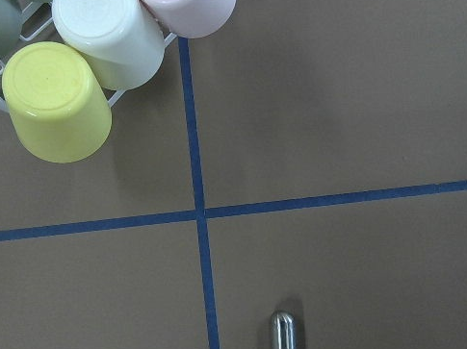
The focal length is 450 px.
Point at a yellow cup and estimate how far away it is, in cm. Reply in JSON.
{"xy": [59, 111], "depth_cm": 29.5}
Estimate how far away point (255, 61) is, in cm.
45.3
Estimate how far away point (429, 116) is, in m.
0.445
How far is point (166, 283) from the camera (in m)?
0.431
